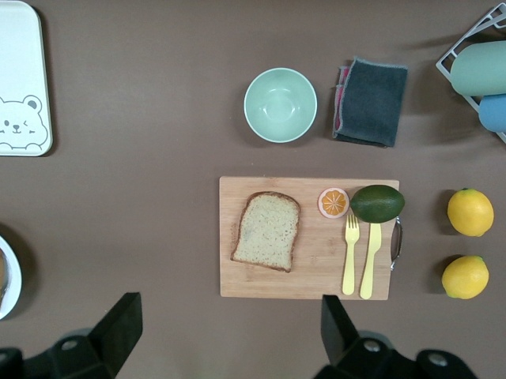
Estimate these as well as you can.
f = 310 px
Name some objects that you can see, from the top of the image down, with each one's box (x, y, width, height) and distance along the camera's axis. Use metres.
1. white bear tray: [0, 1, 52, 155]; 0.574 m
2. dark folded cloth: [333, 58, 75, 89]; 0.535 m
3. mint green bowl: [244, 68, 73, 75]; 0.544 m
4. wooden cutting board: [219, 177, 180, 123]; 0.588 m
5. green avocado: [350, 185, 55, 38]; 0.511 m
6. orange slice: [318, 188, 31, 31]; 0.567 m
7. yellow lemon: [447, 189, 47, 48]; 0.526 m
8. bread slice: [231, 191, 69, 81]; 0.579 m
9. yellow fork: [342, 214, 18, 81]; 0.571 m
10. yellow knife: [360, 223, 22, 76]; 0.578 m
11. yellow lemon: [442, 256, 47, 43]; 0.540 m

